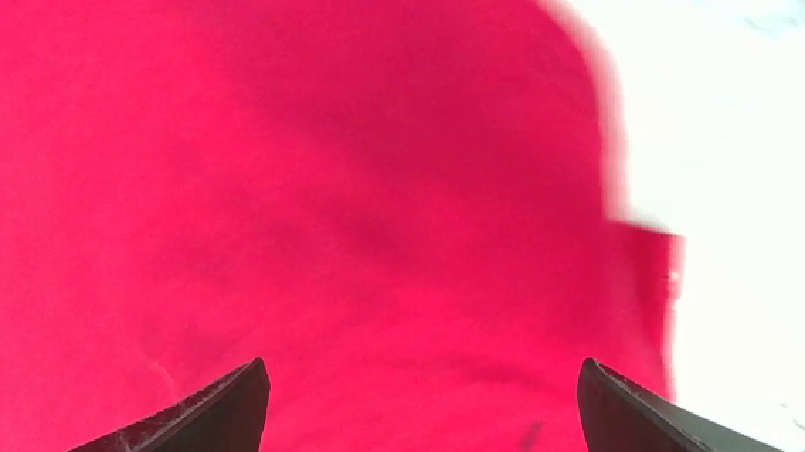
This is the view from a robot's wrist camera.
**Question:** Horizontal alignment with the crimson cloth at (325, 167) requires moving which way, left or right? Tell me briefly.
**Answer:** I'd say left.

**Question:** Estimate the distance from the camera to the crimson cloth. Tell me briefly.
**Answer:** 19.1 cm.

